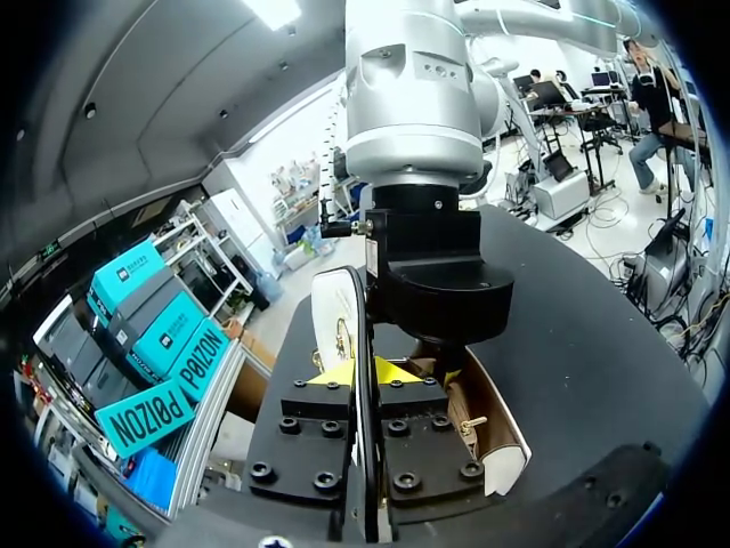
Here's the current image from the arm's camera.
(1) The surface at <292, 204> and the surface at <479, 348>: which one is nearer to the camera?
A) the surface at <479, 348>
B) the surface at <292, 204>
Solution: A) the surface at <479, 348>
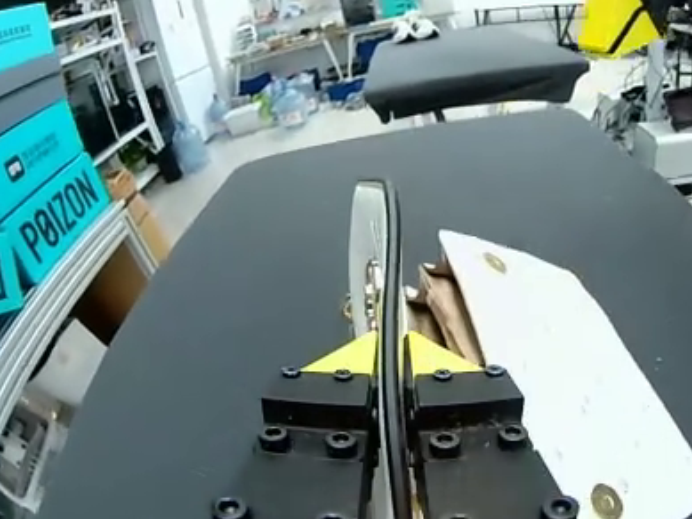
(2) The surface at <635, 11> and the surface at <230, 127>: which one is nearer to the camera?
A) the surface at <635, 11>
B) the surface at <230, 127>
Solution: A) the surface at <635, 11>
